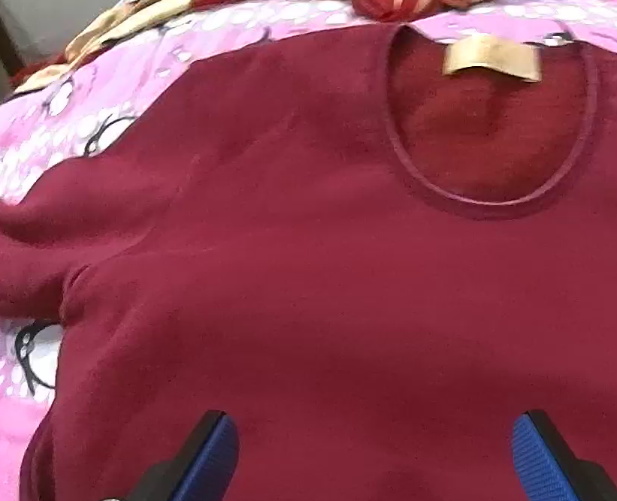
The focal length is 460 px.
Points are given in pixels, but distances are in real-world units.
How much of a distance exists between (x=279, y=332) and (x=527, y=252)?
10.4 centimetres

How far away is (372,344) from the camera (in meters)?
0.17

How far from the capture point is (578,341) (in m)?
0.14

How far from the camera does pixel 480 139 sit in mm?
198

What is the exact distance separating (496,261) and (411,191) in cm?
5.2

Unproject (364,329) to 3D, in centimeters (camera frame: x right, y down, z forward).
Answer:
(2.1, 2.9, 17.0)

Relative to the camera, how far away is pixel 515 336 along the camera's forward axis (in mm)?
154

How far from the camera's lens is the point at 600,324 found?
0.15 meters

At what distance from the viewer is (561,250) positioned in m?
0.17

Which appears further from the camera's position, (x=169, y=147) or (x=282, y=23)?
(x=282, y=23)

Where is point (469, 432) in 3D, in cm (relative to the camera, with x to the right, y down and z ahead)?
(5.4, 6.2, 14.2)

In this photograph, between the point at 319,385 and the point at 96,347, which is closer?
the point at 319,385

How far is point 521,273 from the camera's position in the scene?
0.17 metres

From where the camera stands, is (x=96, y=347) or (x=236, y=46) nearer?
(x=96, y=347)

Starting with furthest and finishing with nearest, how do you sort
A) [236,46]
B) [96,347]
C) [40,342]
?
[236,46]
[40,342]
[96,347]

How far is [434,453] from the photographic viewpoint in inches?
5.57

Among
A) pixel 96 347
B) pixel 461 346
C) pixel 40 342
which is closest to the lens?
pixel 461 346

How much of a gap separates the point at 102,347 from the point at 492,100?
0.690 feet

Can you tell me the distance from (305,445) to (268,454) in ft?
0.05

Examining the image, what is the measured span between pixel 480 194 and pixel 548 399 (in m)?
0.09

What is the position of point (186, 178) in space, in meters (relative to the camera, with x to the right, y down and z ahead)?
(-0.069, -0.041, 0.251)

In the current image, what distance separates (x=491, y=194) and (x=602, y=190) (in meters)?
0.05

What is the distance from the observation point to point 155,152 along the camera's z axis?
0.26 m
